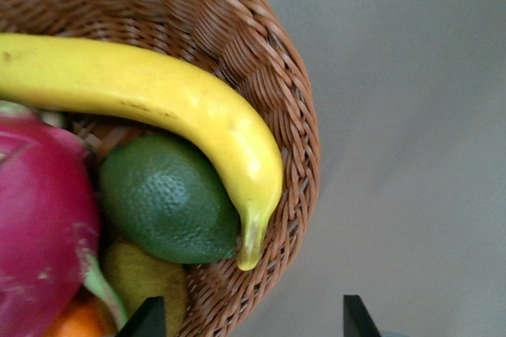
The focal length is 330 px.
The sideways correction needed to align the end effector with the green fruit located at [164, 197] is 1.7 inches left.
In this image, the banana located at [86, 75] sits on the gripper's left.
